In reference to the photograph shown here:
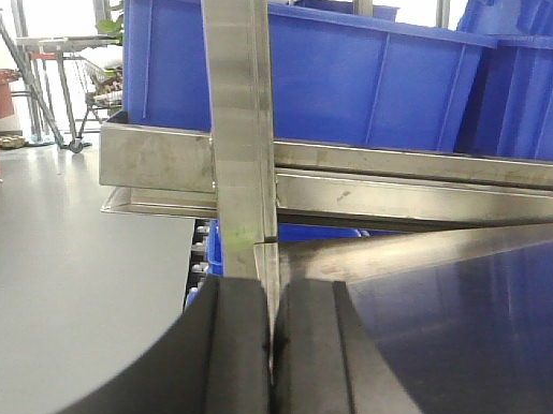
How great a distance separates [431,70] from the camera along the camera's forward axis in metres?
0.677

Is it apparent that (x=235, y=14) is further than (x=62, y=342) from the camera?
No

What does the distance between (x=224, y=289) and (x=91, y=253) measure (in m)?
2.212

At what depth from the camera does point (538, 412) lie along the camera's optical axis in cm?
29.8

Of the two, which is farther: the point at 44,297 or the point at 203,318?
the point at 44,297

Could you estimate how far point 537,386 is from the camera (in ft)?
1.055

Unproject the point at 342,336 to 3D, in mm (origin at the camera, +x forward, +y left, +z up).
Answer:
(93, -11, -23)

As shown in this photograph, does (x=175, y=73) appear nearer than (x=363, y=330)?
No

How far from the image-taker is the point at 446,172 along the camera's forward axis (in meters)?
0.618

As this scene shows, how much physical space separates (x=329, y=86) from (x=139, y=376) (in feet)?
2.020

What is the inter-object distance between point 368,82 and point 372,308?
13.69 inches

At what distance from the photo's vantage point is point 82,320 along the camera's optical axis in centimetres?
165.2

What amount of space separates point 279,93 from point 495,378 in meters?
0.426

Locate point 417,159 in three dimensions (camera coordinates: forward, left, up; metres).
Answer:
(0.607, -0.160, 0.054)

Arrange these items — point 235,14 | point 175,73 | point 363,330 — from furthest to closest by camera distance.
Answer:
point 175,73
point 235,14
point 363,330

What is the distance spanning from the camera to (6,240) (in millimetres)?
2341

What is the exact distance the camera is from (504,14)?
79.8 cm

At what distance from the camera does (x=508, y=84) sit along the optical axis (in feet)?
2.221

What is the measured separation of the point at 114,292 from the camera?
183.7 cm

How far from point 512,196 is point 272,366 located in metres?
0.597

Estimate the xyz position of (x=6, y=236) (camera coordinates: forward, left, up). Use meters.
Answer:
(2.387, 1.227, -0.135)

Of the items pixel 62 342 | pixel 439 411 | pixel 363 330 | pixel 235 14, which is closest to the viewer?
pixel 363 330

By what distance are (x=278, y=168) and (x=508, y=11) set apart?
46.1 cm
